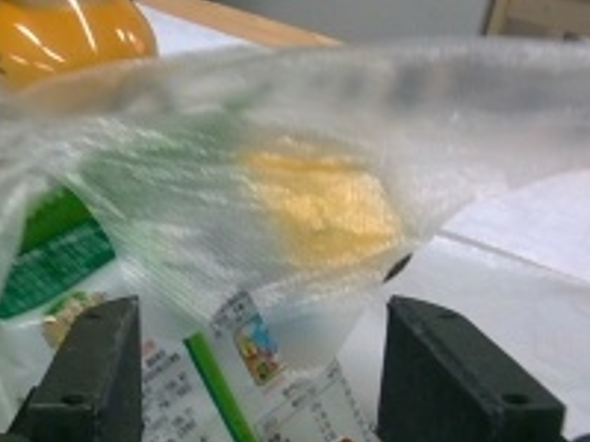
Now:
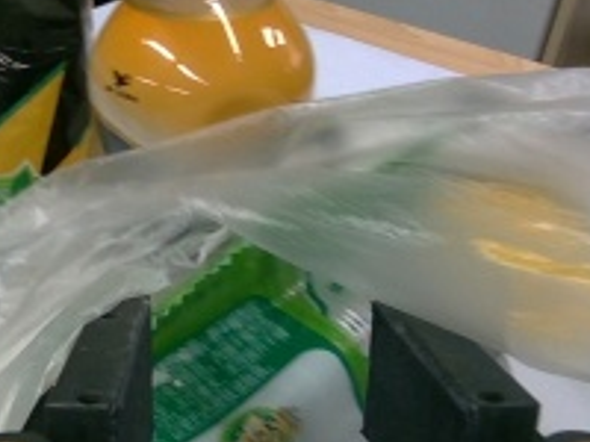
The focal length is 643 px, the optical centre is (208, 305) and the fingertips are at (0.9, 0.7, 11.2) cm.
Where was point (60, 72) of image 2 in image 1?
out of view
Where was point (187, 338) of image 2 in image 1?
[33, 246]
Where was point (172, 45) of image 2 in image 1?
[36, 30]
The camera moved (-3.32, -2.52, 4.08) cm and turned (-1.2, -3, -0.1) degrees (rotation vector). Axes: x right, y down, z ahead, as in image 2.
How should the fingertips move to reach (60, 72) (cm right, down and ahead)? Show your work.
In image 1: out of view, so can't triangulate
Depth by eye ≈ 24.0 cm
Right of the camera = (x − centre x) × depth / focal length = (60 − 208) × 24.0 / 643 = -5.5 cm
Down from the camera = (y − centre y) × depth / focal length = (72 − 305) × 24.0 / 643 = -8.7 cm
Offset = (right, down, depth) − fingertips = (-5.5, -8.7, 24.0) − (0.9, 0.7, 11.2) = (-6.4, -9.4, 12.8) cm
Between the fingers? no
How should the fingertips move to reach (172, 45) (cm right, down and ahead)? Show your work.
In image 1: (36, 30)
Lens distortion: small
Without the rotation = (36, 30) rotated by (1.2, 3, 0.1) degrees = (71, 17)
Parallax in x = 71 − 172 = -101 px
Pixels from centre = 71 − 208 = -137 px
Depth = (focal length × move right − pixels from centre × move ahead) / parallax = (643 × (-3.32) − (-137) × 4.08) / (-101) = (-2134.76 − (-558.96)) / (-101) = -1575.8 / (-101) = 15.6 cm
Right of the camera = (x − centre x) × depth / focal length = (172 − 208) × 15.6 / 643 = -0.9 cm
Down from the camera = (y − centre y) × depth / focal length = (45 − 305) × 15.6 / 643 = -6.3 cm
Offset = (right, down, depth) − fingertips = (-0.9, -6.3, 15.6) − (0.9, 0.7, 11.2) = (-1.8, -7.0, 4.4) cm
Between the fingers? no
